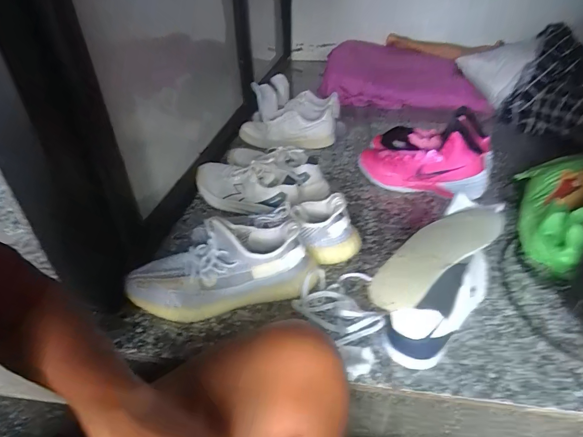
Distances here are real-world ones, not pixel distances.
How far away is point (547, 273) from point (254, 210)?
55.4 cm

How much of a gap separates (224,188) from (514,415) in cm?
62.8

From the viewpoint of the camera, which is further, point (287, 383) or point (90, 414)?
point (287, 383)

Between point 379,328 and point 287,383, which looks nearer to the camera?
point 287,383

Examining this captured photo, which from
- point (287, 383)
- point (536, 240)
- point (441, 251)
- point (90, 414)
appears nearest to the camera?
point (90, 414)

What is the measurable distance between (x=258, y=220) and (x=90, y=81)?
32.7cm

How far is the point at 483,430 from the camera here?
47.5 cm

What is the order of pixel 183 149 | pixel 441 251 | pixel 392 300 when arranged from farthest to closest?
pixel 183 149 → pixel 441 251 → pixel 392 300

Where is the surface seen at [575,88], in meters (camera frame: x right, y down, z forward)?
(0.815, -0.374, 1.010)

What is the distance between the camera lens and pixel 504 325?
1.749ft

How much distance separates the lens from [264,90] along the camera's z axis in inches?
40.71

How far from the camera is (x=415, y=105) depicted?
1346 millimetres

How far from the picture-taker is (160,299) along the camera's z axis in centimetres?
53.5

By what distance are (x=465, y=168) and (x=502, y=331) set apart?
15.08 inches

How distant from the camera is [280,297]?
551mm

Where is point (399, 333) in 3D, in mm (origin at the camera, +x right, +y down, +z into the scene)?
(137, 145, 447)

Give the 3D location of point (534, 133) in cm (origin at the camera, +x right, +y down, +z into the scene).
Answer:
(77.3, -27.2, 112.1)

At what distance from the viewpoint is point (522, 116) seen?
1.116 metres

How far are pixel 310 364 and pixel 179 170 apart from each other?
895 millimetres

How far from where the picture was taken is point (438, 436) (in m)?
0.498

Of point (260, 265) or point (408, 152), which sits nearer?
point (260, 265)

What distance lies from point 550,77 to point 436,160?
0.602 meters

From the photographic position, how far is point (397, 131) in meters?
0.925
